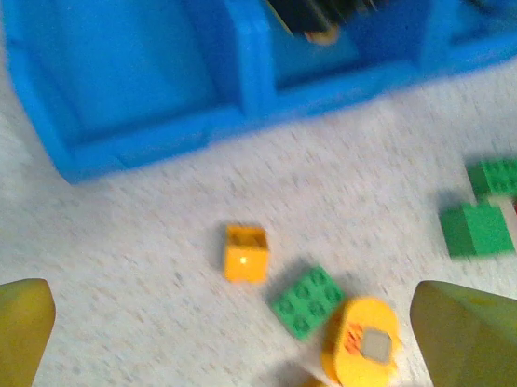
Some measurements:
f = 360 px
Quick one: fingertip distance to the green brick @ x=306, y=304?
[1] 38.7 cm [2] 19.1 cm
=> 2
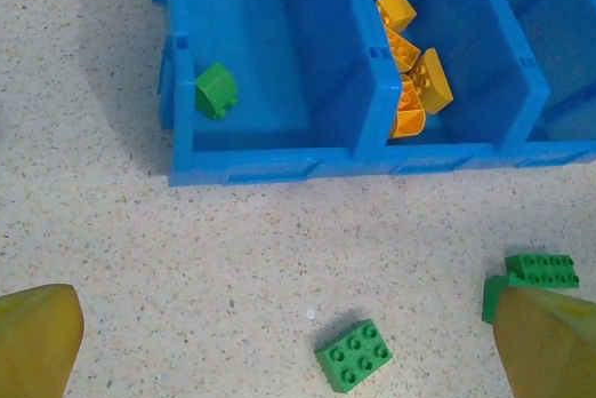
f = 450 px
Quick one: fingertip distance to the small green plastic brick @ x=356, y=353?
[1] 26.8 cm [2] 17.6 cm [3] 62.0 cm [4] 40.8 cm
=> 1
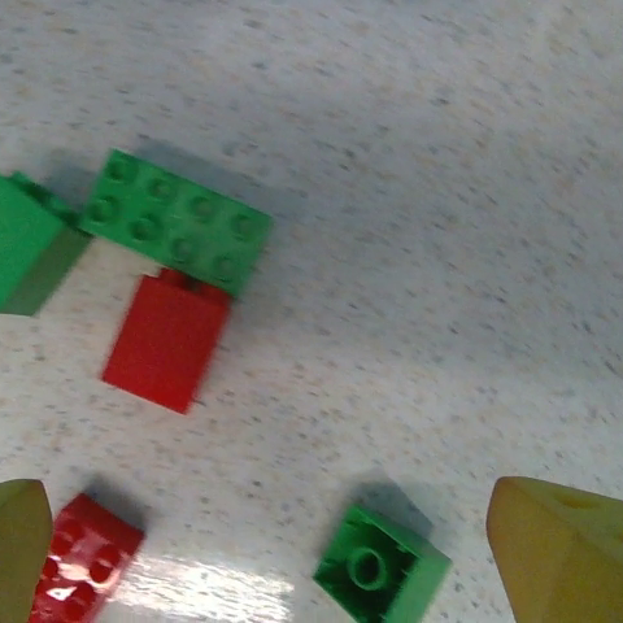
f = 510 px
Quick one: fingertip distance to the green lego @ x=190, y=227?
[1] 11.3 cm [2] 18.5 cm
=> 1
